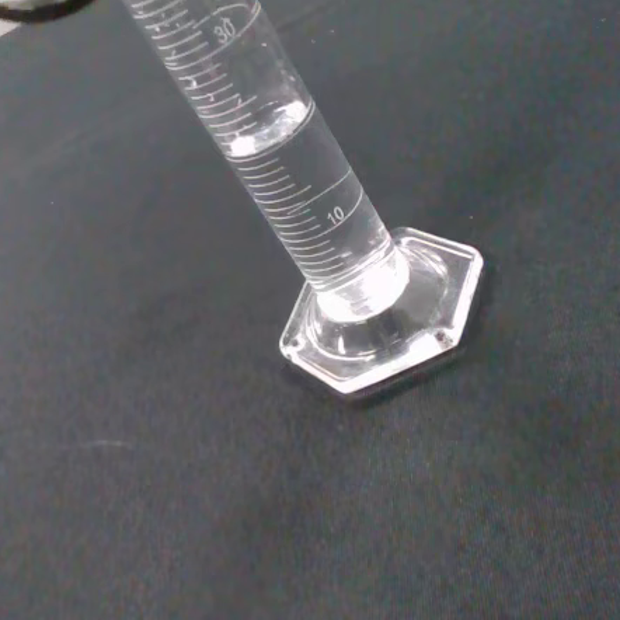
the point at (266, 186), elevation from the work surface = 0.062 m
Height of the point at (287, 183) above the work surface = 0.061 m
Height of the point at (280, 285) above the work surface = 0.000 m
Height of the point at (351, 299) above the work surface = 0.019 m
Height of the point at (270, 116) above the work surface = 0.078 m
